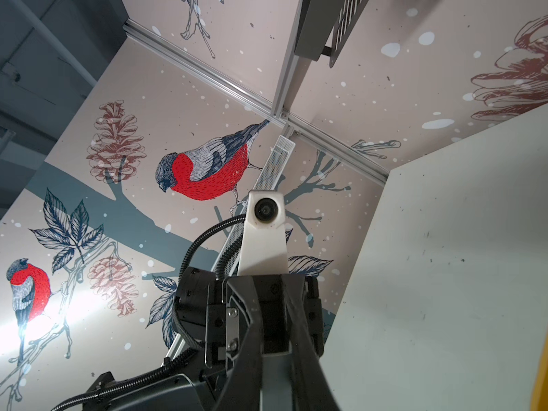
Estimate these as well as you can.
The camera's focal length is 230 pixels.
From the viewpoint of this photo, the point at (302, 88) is 64.0 cm away.
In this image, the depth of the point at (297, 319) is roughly 12.3 cm.
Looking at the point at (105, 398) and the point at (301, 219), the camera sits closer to the point at (105, 398).
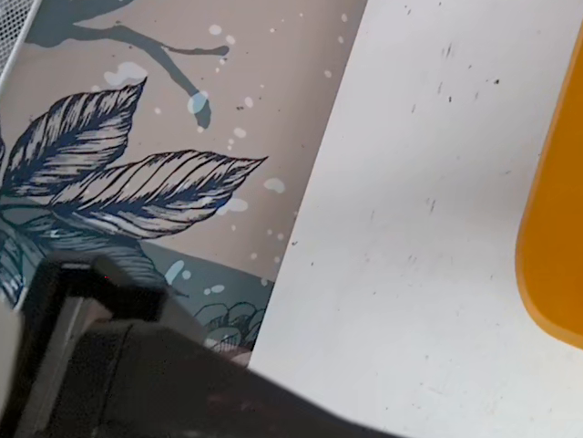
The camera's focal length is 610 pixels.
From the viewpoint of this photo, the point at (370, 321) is 53.5 cm away.
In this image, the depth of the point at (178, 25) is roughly 78.8 cm.
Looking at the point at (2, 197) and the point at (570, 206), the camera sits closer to the point at (570, 206).
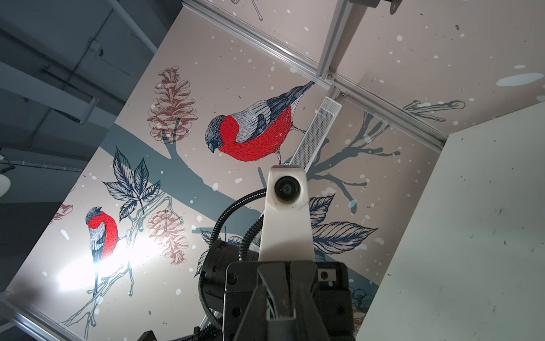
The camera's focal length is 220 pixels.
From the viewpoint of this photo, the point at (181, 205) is 69.9 cm away.
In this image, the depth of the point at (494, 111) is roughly 48.0 cm.
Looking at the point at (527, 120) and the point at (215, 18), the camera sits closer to the point at (527, 120).
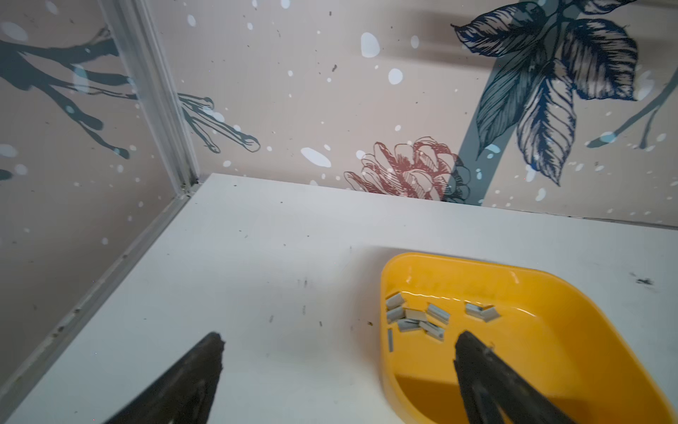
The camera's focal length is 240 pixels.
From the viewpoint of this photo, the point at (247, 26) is 36.4 cm away.
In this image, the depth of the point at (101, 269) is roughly 35.3 cm.
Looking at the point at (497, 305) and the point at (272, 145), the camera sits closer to the point at (497, 305).
